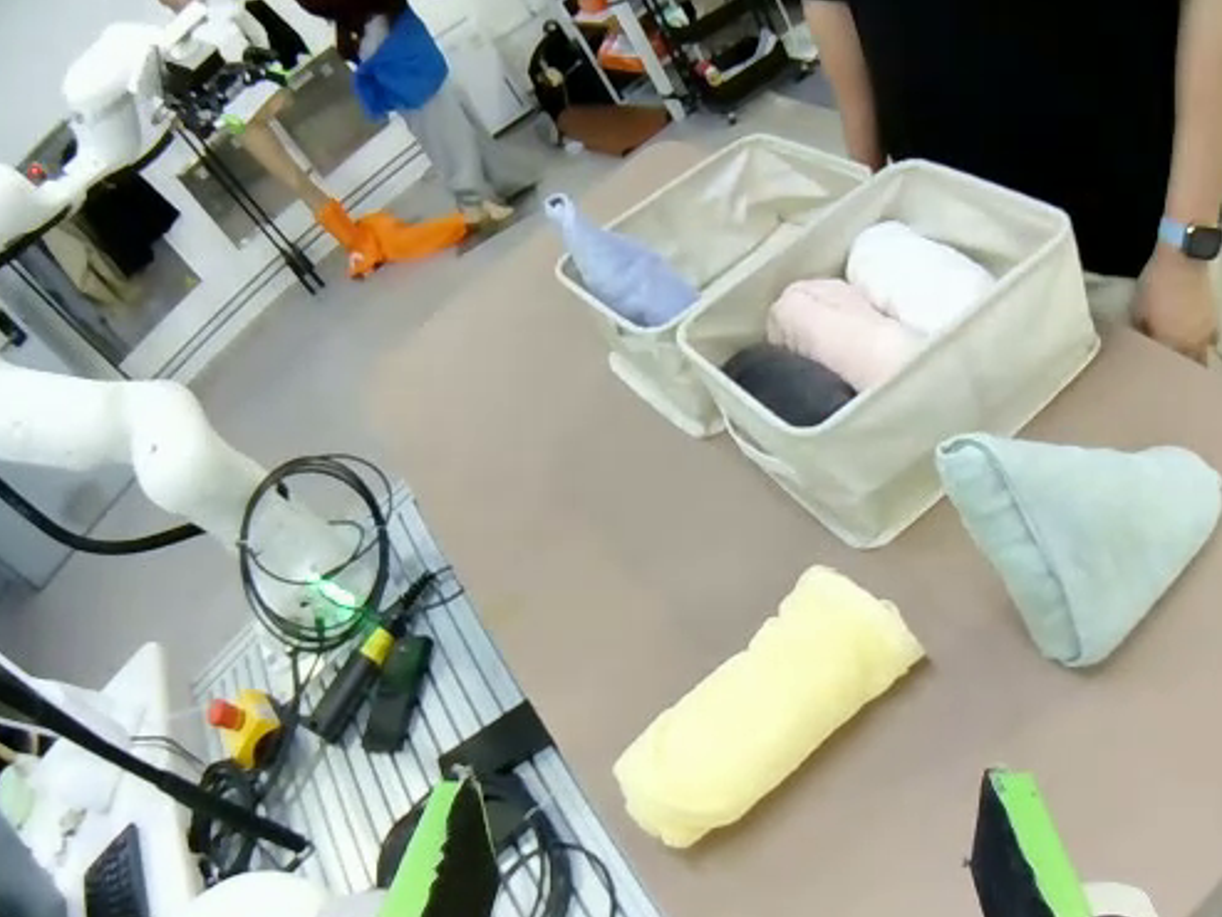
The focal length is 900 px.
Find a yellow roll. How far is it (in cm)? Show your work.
Position in the image: (836, 645)
Endpoints: (638, 824), (879, 599)
Apparent span = √((879 - 638)² + (824 - 599)²) = 330 px
Actual span ≈ 22.2 cm
Depth = focal length · actual span / apparent span = 900 · 22.2 / 330 = 60.5 cm
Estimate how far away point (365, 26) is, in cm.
259.7
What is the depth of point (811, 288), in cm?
77.4
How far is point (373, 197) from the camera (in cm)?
388.0
